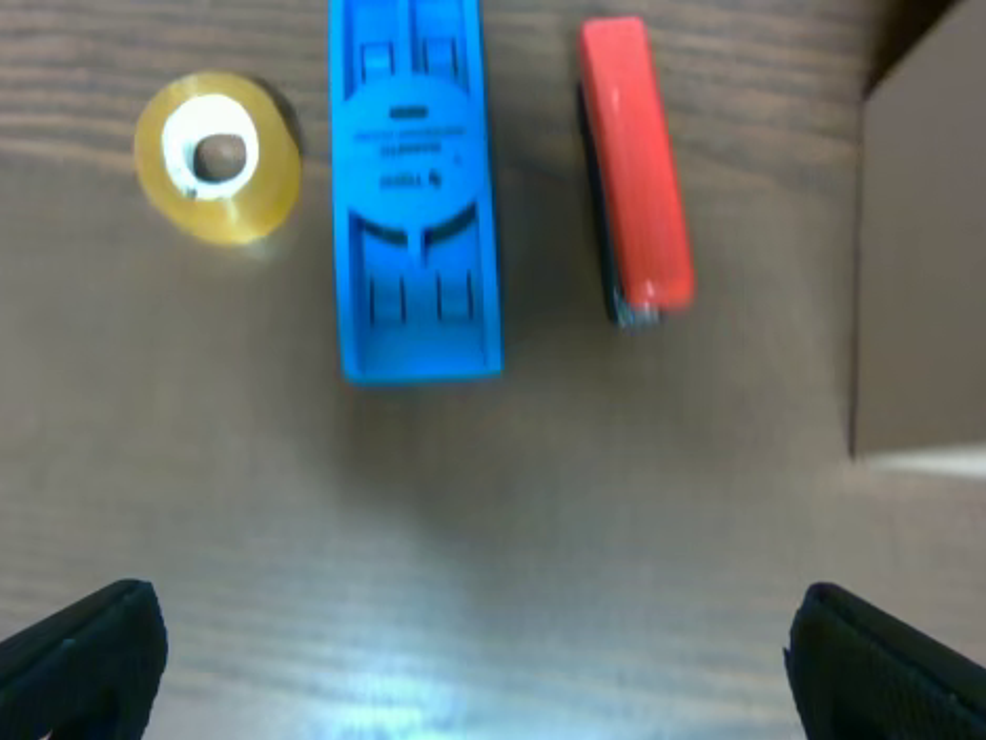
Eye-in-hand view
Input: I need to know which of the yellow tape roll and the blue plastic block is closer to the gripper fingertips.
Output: the blue plastic block
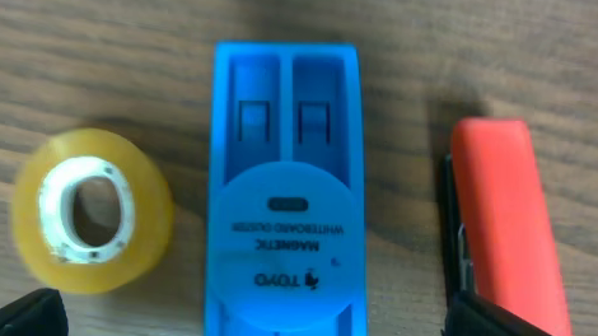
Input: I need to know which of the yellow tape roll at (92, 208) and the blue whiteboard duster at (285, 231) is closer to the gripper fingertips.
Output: the blue whiteboard duster
